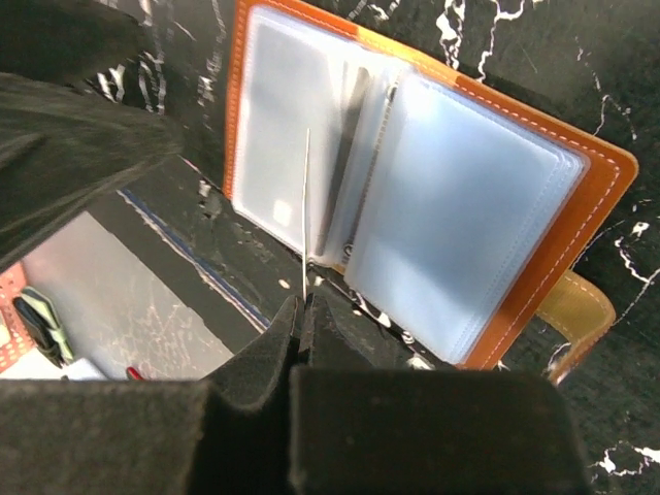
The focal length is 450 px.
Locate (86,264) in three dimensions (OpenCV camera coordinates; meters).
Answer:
(-0.251, 0.018, 0.456)

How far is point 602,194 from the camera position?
0.123 metres

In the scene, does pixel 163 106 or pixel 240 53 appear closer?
pixel 240 53

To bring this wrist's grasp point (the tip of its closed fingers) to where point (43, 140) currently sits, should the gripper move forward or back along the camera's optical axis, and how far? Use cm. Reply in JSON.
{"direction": "back", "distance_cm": 3.8}

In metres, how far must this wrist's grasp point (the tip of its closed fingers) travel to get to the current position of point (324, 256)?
0.057

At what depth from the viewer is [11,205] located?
118 mm

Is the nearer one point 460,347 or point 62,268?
point 460,347

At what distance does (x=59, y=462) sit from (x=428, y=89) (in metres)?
0.138

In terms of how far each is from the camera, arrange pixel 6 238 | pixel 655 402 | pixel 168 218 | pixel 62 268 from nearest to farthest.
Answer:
1. pixel 6 238
2. pixel 655 402
3. pixel 168 218
4. pixel 62 268

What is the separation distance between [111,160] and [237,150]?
0.298ft

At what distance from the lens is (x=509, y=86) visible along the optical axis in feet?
0.451

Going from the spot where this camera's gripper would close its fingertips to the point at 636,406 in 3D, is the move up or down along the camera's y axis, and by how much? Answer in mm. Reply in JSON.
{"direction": "down", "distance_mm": 36}

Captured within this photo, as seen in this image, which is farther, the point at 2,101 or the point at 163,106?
the point at 163,106

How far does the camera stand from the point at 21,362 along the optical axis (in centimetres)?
70.5

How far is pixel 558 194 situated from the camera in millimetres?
124

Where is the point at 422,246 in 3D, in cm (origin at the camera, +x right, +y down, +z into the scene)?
(3.3, 0.0, 16.2)

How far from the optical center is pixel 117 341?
50.1 cm

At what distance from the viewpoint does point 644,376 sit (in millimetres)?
147

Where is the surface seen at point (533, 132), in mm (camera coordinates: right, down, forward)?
(57, -32, 126)

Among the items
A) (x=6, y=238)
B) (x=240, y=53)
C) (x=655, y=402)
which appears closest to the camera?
(x=6, y=238)

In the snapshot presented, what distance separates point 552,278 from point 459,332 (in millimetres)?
40

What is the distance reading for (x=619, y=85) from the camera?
12.0cm

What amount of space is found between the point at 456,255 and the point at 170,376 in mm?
367

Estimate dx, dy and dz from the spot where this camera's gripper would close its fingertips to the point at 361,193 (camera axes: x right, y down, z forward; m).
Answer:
(0.021, -0.040, 0.027)

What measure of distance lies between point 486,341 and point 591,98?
8.9 centimetres

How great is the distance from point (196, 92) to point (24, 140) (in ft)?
0.447

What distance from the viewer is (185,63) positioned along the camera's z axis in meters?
0.229
